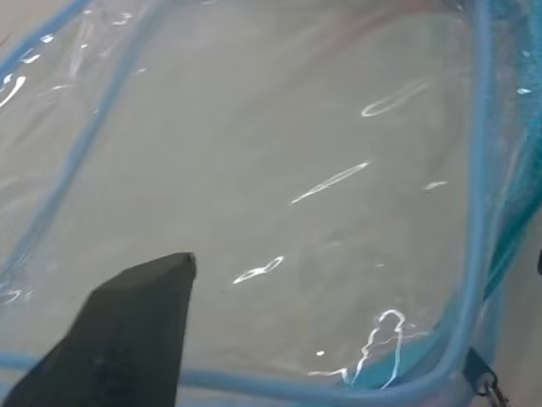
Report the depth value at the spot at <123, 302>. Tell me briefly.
7.6 cm from the camera.
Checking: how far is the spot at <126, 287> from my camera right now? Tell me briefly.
About 8.2 cm.
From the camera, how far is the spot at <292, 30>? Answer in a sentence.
It's roughly 23.7 cm from the lens.
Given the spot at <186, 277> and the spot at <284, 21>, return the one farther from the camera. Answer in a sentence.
The spot at <284, 21> is further.
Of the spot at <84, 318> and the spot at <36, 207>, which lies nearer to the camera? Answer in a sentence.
The spot at <84, 318> is closer to the camera.
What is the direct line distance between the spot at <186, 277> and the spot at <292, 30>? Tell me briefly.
roughly 16.5 cm
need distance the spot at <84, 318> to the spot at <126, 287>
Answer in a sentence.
The distance is about 0.9 cm.
